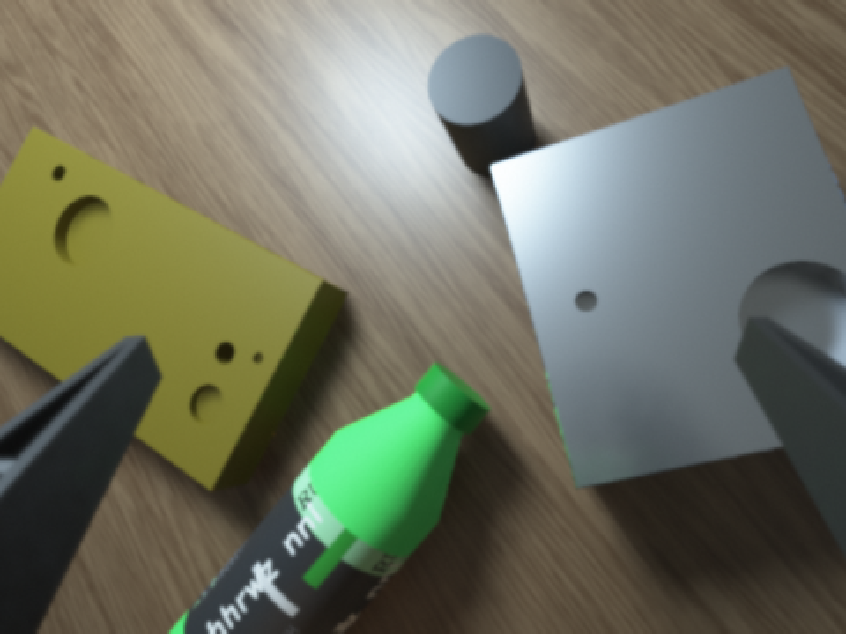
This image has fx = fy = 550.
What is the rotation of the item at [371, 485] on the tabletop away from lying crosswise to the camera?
48°

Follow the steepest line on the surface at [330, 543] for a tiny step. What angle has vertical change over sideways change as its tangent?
12°

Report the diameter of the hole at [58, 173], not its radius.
1.0 cm

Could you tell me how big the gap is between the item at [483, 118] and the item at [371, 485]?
9.3 cm

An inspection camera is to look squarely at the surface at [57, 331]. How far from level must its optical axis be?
90°

